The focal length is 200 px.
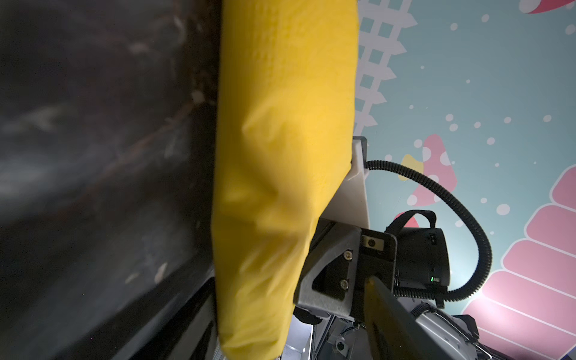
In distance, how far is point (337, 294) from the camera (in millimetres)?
159

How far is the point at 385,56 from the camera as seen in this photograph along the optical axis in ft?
1.757

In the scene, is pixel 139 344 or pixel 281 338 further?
pixel 281 338

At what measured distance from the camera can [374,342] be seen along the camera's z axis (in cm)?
8.2

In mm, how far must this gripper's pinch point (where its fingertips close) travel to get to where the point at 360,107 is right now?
566

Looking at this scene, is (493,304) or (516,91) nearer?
(516,91)

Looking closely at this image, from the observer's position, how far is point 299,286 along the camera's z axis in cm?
11.9

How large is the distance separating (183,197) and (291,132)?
39mm

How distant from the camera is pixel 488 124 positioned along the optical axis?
0.521m

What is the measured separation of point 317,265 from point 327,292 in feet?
0.142

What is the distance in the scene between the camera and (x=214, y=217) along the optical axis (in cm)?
6.7

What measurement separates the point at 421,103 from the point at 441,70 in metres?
0.085

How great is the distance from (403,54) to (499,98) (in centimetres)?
26.0

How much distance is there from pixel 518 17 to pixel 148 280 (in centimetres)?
79.1

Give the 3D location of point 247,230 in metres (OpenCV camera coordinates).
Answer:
(-0.015, 0.018, 0.068)

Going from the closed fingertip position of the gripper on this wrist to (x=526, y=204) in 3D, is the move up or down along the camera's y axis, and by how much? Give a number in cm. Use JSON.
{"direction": "down", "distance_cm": 2.7}

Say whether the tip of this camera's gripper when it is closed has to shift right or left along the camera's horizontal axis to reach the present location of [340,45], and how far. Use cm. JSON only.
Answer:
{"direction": "right", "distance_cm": 1.6}

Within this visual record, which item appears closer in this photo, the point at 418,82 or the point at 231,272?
the point at 231,272

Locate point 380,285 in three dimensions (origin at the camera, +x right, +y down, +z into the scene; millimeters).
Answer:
(38, 44, 85)

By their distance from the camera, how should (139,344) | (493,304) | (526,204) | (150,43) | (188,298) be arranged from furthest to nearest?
(493,304) → (526,204) → (188,298) → (139,344) → (150,43)

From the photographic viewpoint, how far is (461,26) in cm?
49.0

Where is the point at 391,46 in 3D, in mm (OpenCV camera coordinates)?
(261, -313, 528)

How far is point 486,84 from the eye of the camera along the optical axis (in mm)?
504

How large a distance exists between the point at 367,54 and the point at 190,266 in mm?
621

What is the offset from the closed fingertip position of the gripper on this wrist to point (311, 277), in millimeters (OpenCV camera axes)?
(14, 11, 34)

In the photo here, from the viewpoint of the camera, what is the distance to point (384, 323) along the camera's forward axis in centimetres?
7.3

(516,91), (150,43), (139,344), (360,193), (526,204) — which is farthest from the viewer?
(526,204)
